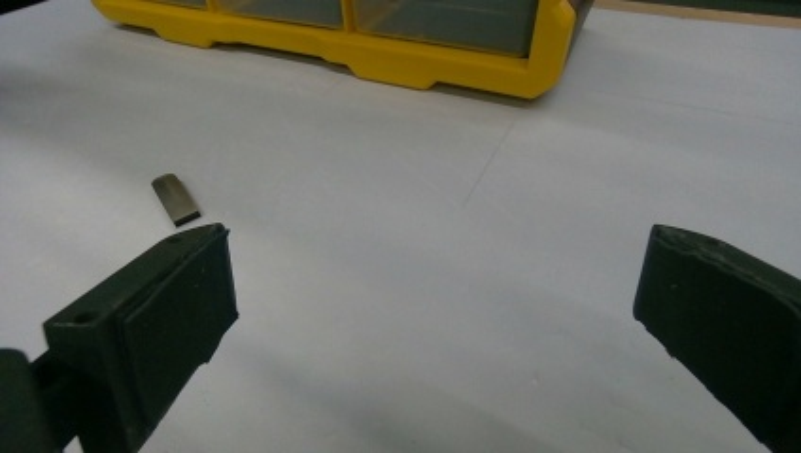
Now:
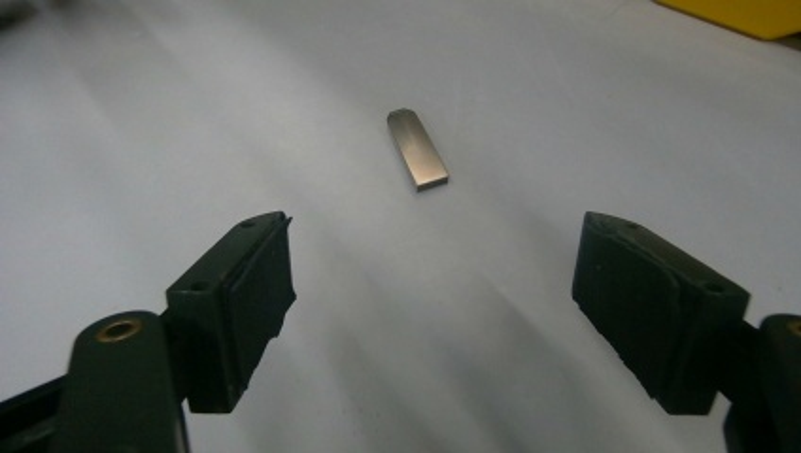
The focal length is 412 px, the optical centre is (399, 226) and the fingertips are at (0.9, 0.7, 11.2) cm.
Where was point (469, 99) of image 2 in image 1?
[220, 158]
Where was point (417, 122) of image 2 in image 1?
[176, 180]
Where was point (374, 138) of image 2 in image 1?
[142, 199]
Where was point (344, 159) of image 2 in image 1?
[116, 218]
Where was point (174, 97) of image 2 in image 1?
out of view
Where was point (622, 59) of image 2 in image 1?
[337, 115]
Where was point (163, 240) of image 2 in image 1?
out of view
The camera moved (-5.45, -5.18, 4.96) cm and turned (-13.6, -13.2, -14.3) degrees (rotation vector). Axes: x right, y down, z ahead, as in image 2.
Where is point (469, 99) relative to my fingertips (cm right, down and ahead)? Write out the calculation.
Match in image 1: (220, 158)
Lens distortion: small
Corrected for the turn = (220, 158) rotated by (13.6, 13.2, 14.3) degrees = (348, 28)
Disparity in x = 348 - 469 = -121 px
Pixels from centre = 348 - 399 = -51 px
Depth = (focal length * move right - pixels from centre * move ahead) / disparity = (412 * (-5.45) - (-51) * 4.96) / (-121) = (-2245.4 - (-252.96)) / (-121) = -1992.44 / (-121) = 16.5 cm
Right of the camera = (x - centre x) * depth / focal length = (469 - 399) * 16.5 / 412 = 2.8 cm
Down from the camera = (y - centre y) * depth / focal length = (99 - 226) * 16.5 / 412 = -5.1 cm
From the fingertips = (right, down, depth) - fingertips = (2.8, -5.1, 16.5) - (0.9, 0.7, 11.2) = (1.9, -5.8, 5.3) cm
Between the fingers? no
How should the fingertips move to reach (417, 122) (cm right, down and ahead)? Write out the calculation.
Match in image 1: (176, 180)
Lens distortion: small
Corrected for the turn = (176, 180) rotated by (13.6, 13.2, 14.3) degrees = (305, 43)
Disparity in x = 305 - 417 = -112 px
Pixels from centre = 305 - 399 = -94 px
Depth = (focal length * move right - pixels from centre * move ahead) / disparity = (412 * (-5.45) - (-94) * 4.96) / (-112) = (-2245.4 - (-466.24)) / (-112) = -1779.16 / (-112) = 15.9 cm
Right of the camera = (x - centre x) * depth / focal length = (417 - 399) * 15.9 / 412 = 0.7 cm
Down from the camera = (y - centre y) * depth / focal length = (122 - 226) * 15.9 / 412 = -4.0 cm
From the fingertips = (right, down, depth) - fingertips = (0.7, -4.0, 15.9) - (0.9, 0.7, 11.2) = (-0.2, -4.7, 4.7) cm
Between the fingers? no
